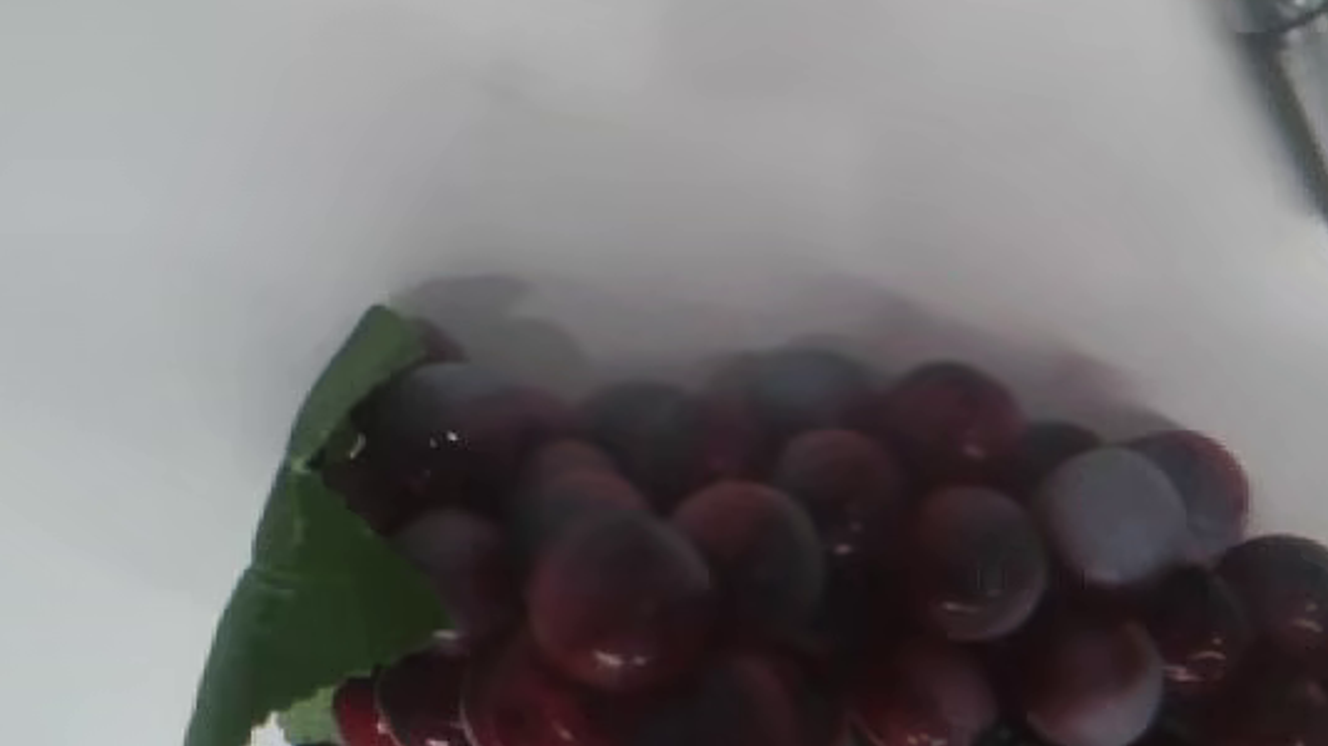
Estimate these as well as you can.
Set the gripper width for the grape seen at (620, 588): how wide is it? 18 mm
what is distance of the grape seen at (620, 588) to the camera 117 mm
